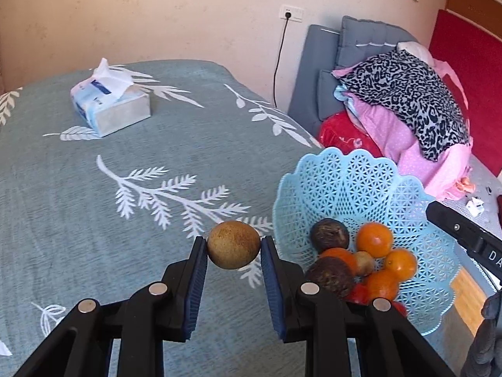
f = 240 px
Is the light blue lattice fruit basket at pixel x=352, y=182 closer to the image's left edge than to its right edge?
No
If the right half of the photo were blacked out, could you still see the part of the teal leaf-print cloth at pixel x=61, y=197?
Yes
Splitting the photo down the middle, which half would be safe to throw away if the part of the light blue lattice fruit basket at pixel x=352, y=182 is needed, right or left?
Left
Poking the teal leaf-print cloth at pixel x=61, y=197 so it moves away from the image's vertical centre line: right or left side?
Right
